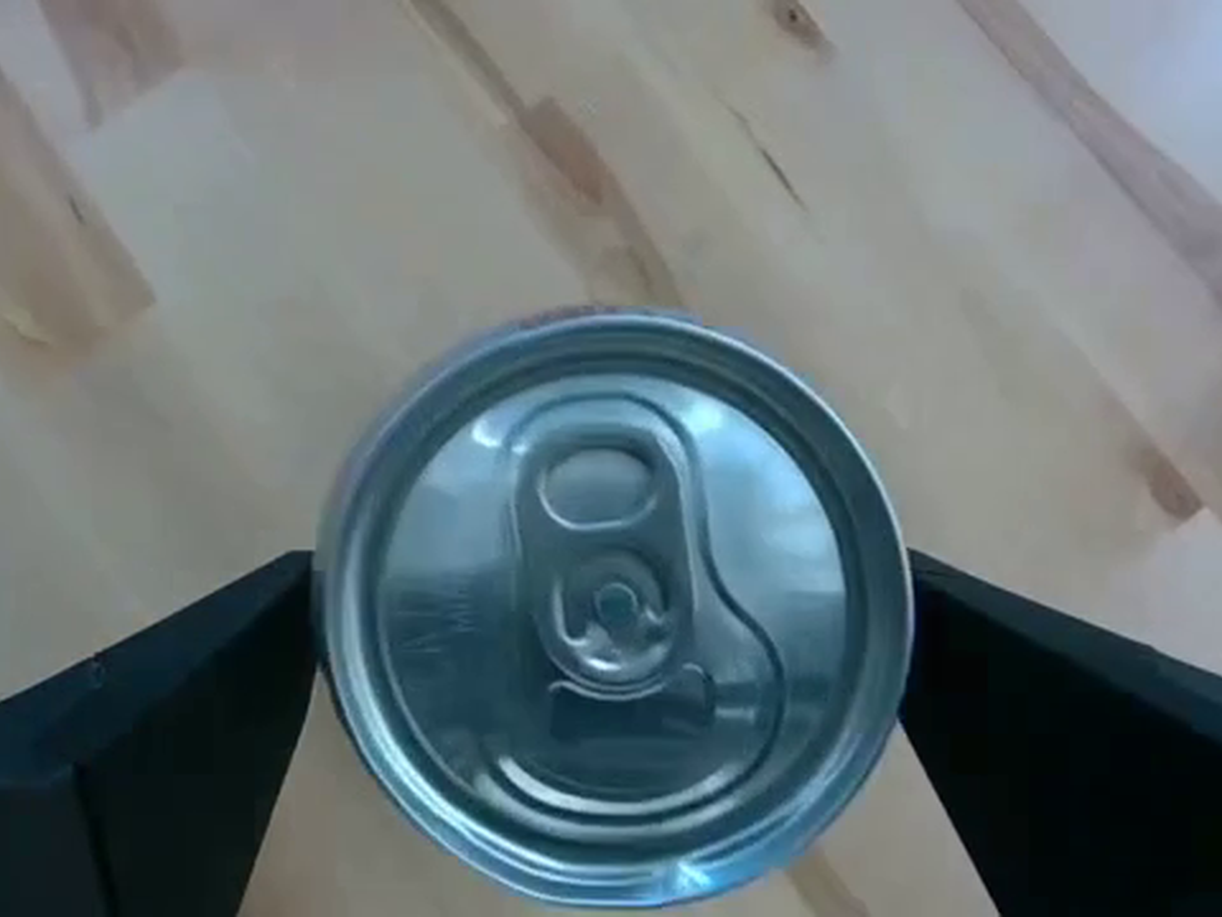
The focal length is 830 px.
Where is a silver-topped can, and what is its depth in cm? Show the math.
Location: (617, 602)
Edges: (406, 400), (829, 823)
Size in the image = √((829 - 406)² + (823 - 400)²) = 598 px
Real size ≈ 6.4 cm
Distance = focal length · real size / size in the image = 830 · 6.4 / 598 = 8.9 cm
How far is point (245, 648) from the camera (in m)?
0.084
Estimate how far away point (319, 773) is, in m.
0.200
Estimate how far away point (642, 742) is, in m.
0.090
